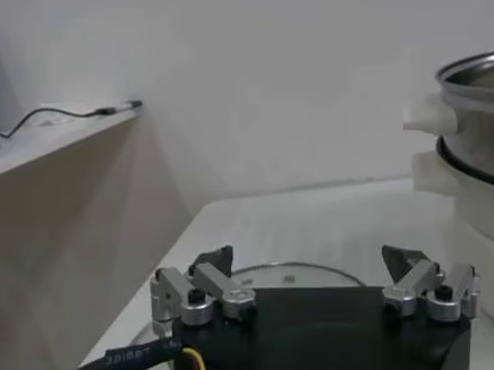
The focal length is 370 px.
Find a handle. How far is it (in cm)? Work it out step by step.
Pixel: (429, 115)
Endpoints: (403, 114), (456, 114)
Size in the image = 456 − 403 = 53 px
Actual size ≈ 4.5 cm
Distance = focal length × actual size / size in the image = 370 × 4.5 / 53 = 31.4 cm
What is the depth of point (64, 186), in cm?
79.3
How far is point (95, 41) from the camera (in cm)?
68.2
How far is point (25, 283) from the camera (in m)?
0.903
